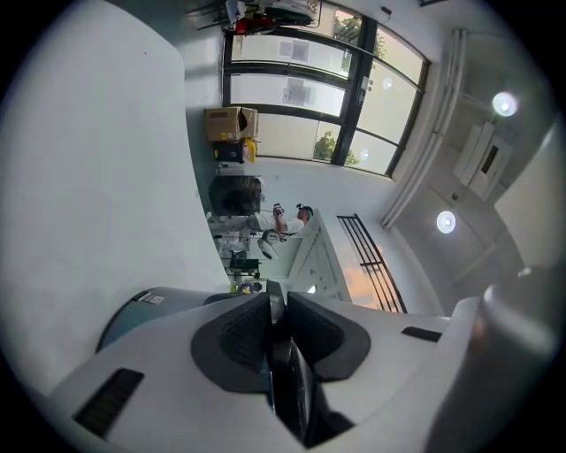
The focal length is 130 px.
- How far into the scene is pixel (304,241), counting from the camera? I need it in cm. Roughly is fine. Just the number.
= 432
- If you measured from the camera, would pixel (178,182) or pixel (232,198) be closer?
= pixel (178,182)
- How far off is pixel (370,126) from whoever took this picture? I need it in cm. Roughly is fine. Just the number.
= 221
